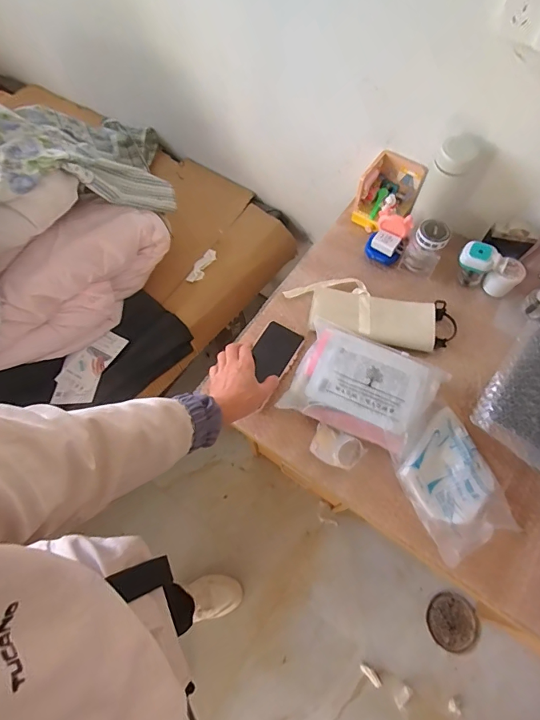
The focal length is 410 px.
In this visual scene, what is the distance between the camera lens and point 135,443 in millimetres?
439

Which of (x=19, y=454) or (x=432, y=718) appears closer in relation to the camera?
(x=19, y=454)

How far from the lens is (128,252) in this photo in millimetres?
934

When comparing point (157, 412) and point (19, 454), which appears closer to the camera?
point (19, 454)

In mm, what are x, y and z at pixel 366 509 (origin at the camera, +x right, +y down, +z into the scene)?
(155, 236, 667)

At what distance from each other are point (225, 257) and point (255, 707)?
1.235 meters

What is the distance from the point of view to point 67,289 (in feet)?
2.916

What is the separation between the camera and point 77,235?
0.881 metres

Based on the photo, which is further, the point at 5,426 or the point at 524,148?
the point at 524,148

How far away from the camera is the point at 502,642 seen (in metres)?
1.202

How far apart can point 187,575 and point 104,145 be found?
1308 millimetres

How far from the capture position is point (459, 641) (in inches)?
48.21

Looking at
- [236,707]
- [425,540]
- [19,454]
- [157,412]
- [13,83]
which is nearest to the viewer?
[19,454]

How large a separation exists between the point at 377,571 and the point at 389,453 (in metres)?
0.803

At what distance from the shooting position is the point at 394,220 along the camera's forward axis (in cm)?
78.5

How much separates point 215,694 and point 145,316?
105.6 centimetres

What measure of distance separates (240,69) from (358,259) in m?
0.581

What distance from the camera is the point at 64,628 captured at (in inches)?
9.55

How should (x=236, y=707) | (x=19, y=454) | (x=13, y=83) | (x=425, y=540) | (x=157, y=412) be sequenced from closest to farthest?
1. (x=19, y=454)
2. (x=157, y=412)
3. (x=425, y=540)
4. (x=236, y=707)
5. (x=13, y=83)

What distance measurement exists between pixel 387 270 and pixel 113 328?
0.660 metres

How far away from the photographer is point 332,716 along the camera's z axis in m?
1.181

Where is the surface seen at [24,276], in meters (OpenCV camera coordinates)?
(-0.500, -0.174, 0.827)

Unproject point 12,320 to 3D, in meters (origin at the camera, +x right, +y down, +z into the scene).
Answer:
(-0.529, -0.085, 0.839)
